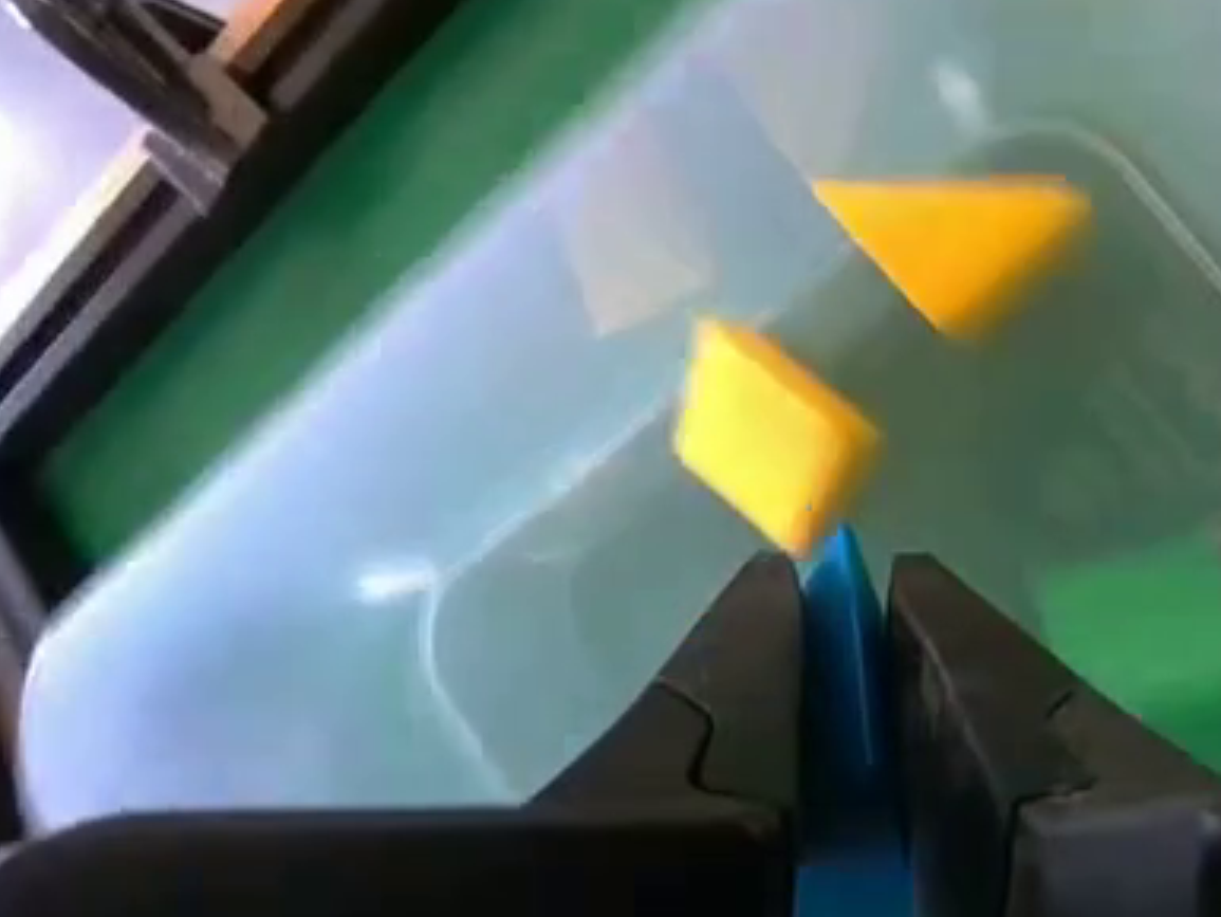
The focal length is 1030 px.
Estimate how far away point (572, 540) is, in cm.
20.9
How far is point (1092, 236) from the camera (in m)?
0.175
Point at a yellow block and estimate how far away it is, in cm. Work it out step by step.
Pixel: (775, 439)
Endpoints: (689, 376), (846, 499)
Span in pixels = √((846 - 689)² + (499 - 376)²) = 199 px
True span ≈ 3.2 cm
Distance = focal length · true span / span in pixels = 1030 · 3.2 / 199 = 16.6 cm
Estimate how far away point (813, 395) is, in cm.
16.0
